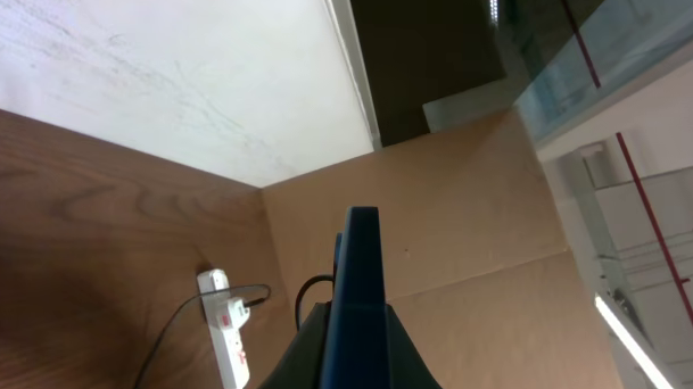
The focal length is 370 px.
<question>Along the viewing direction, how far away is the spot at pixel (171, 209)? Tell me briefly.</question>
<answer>25.1 inches from the camera.</answer>
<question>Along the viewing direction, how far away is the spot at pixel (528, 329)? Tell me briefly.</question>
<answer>36.7 inches from the camera.</answer>
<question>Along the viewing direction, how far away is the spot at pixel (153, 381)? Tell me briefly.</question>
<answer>18.9 inches from the camera.</answer>
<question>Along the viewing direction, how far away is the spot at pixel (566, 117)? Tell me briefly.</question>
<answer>116.1 inches from the camera.</answer>
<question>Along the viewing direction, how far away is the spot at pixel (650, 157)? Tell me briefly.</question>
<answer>105.4 inches from the camera.</answer>
